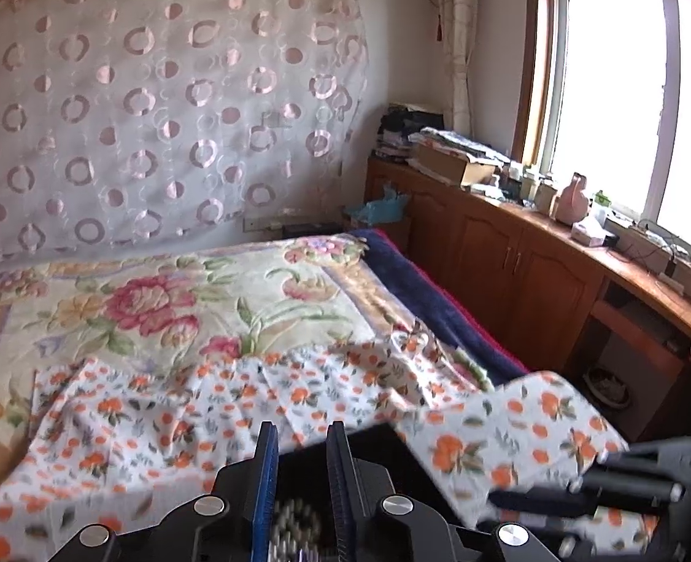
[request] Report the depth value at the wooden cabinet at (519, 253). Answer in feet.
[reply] Roughly 4.6 feet.
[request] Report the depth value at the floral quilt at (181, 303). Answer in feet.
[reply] Roughly 3.1 feet.
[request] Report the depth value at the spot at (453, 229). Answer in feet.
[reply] Roughly 5.7 feet.
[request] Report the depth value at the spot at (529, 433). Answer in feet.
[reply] Roughly 1.1 feet.
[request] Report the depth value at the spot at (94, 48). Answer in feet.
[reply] Roughly 4.0 feet.
